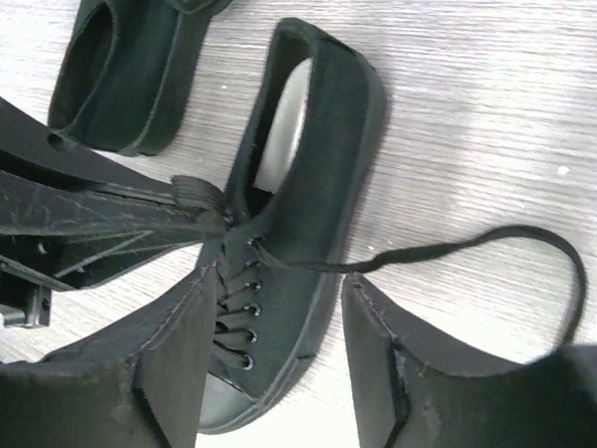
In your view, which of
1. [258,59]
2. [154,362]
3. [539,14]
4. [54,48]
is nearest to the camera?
[154,362]

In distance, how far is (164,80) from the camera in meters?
0.284

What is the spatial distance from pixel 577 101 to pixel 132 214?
210 mm

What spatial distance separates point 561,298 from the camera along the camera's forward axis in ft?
0.700

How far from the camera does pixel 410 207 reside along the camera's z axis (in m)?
0.244

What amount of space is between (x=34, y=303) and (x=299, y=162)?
5.44 inches

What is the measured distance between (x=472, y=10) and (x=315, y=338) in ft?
0.638

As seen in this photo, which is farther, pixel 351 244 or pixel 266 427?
pixel 266 427

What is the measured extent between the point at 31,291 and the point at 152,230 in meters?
0.062

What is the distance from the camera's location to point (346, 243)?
261 mm

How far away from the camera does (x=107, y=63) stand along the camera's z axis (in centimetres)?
26.8

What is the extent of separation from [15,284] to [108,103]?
0.449ft

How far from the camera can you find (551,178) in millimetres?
214

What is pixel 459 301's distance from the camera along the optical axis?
0.234 metres

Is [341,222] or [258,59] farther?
[258,59]

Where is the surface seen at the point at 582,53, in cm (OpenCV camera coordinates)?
(13.3, -8.0, 20.6)

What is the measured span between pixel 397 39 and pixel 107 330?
8.69 inches

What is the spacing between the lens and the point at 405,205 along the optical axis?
0.805 ft

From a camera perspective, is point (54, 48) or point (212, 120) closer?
point (212, 120)

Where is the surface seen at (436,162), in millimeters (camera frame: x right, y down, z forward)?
(75, -33, 237)

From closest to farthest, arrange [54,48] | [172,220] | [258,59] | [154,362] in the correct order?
[154,362] → [172,220] → [258,59] → [54,48]

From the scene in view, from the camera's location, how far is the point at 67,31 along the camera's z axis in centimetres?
36.8

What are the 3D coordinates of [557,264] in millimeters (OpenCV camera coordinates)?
(126, 20, 213)
